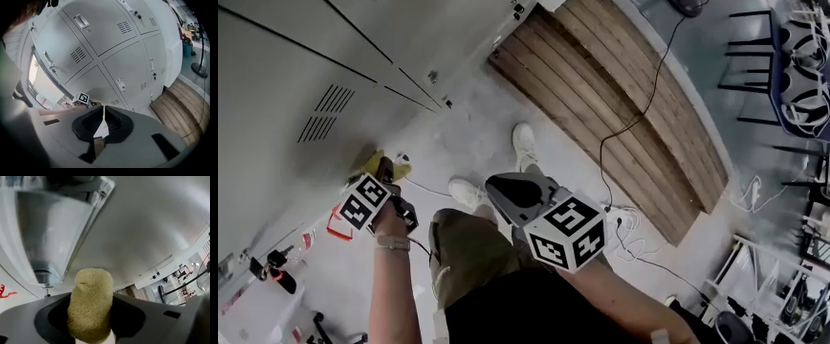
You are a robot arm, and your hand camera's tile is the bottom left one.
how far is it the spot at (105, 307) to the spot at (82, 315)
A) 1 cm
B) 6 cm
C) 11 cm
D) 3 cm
D
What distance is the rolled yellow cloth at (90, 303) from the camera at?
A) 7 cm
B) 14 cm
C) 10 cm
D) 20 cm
A
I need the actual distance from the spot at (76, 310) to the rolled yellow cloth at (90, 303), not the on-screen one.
2 cm
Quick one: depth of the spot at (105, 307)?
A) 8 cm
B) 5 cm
A
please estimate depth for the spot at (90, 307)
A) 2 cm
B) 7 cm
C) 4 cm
B
